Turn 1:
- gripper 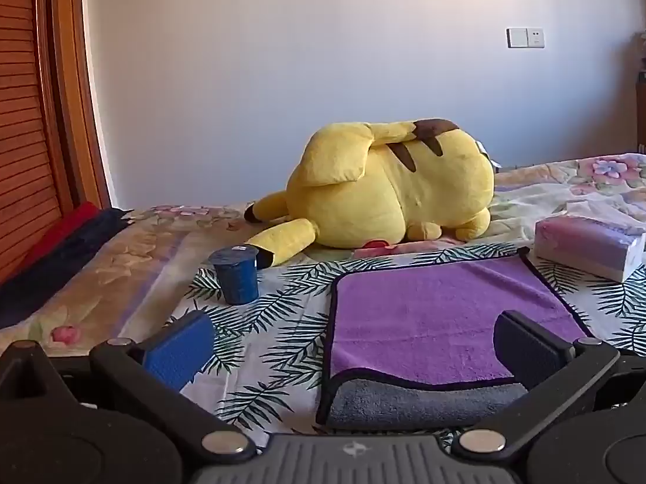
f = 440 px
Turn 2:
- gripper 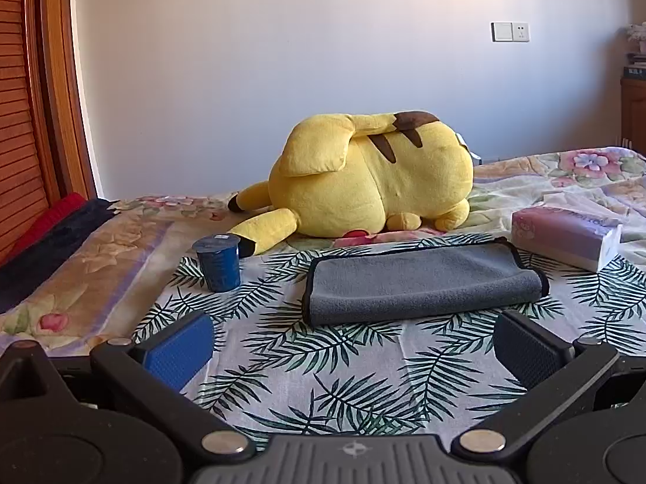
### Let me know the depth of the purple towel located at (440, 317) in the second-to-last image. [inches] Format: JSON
{"answer_in": 18.9}

